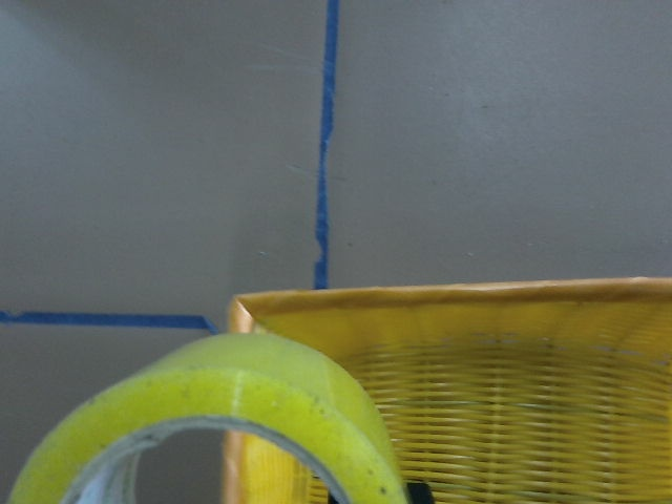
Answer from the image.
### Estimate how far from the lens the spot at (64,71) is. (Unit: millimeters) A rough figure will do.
447 millimeters

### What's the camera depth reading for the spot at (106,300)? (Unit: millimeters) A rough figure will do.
388 millimeters

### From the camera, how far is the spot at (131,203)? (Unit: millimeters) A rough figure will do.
401 millimeters

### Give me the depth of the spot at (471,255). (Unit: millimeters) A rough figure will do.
330 millimeters

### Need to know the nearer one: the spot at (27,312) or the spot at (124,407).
the spot at (124,407)

